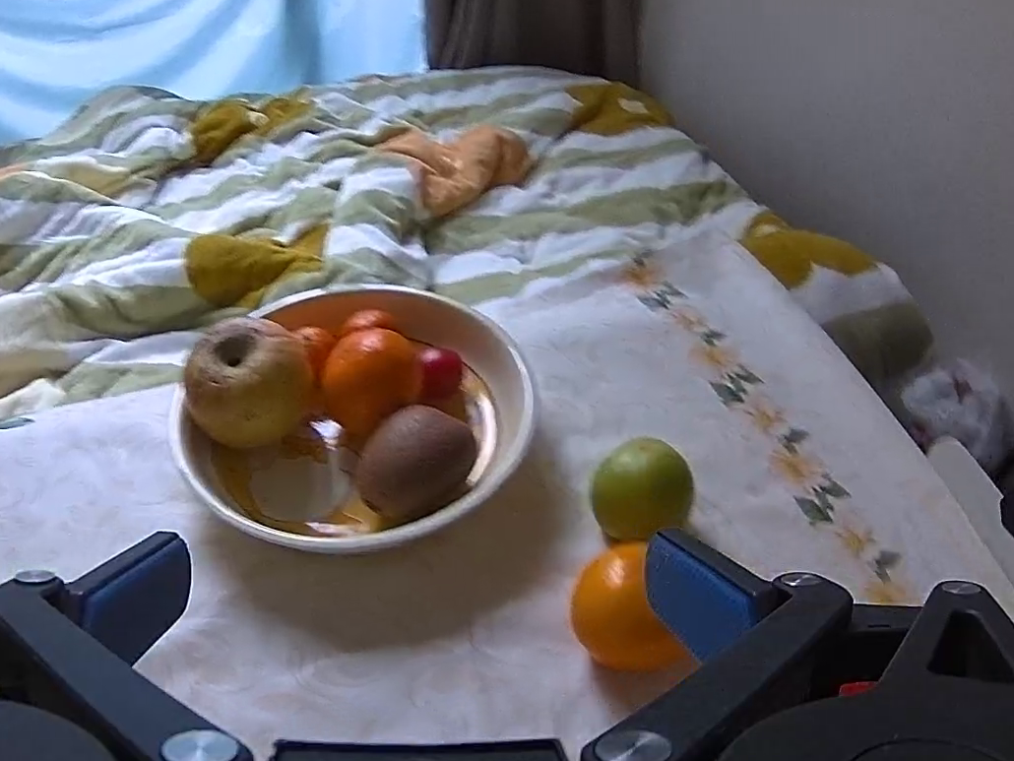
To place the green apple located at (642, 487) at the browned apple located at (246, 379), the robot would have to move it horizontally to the left in the image.
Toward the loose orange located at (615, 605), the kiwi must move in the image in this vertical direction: down.
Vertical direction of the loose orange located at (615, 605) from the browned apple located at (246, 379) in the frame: down
